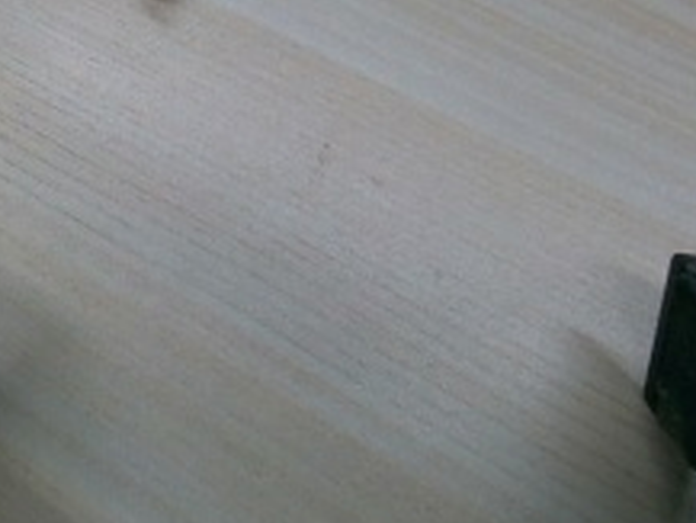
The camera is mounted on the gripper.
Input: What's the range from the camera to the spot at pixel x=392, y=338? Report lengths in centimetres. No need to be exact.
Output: 11 cm
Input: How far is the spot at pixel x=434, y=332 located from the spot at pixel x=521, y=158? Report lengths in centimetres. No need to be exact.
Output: 4 cm
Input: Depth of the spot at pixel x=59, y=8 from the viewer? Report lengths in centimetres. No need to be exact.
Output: 12 cm
